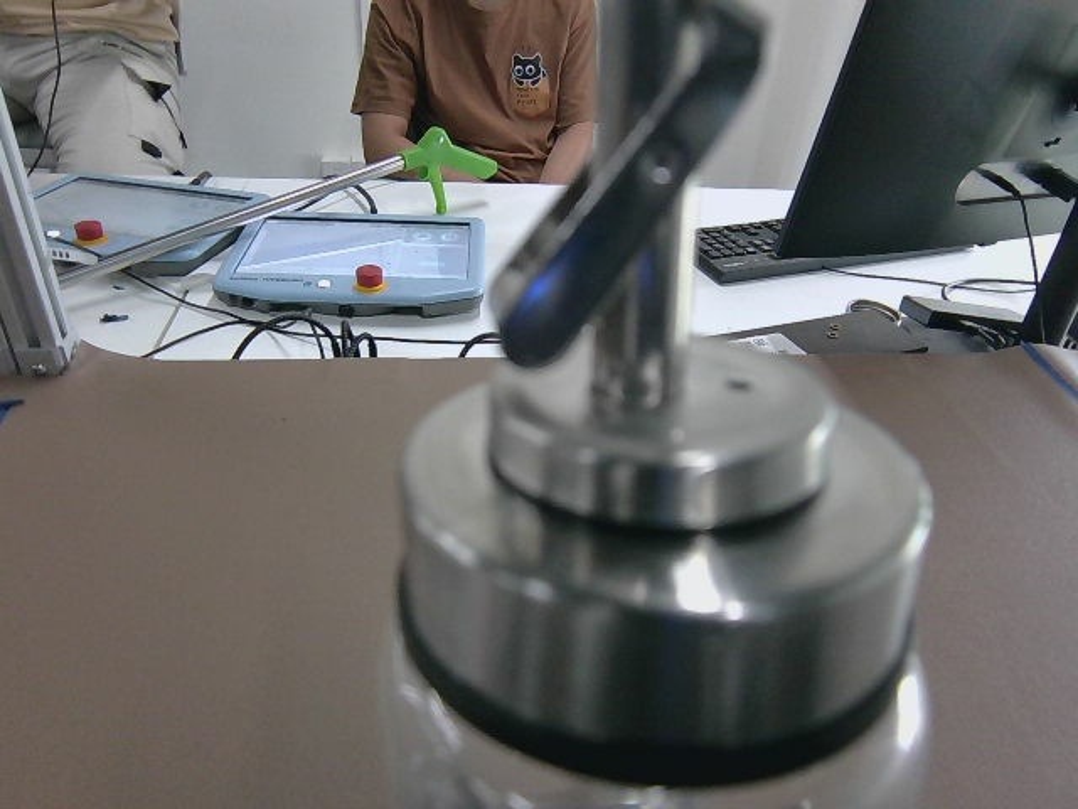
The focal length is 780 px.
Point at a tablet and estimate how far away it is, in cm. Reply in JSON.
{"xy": [349, 265], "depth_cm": 89.9}
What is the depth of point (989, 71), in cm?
65.3
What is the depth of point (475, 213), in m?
1.128
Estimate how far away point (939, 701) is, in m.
0.384
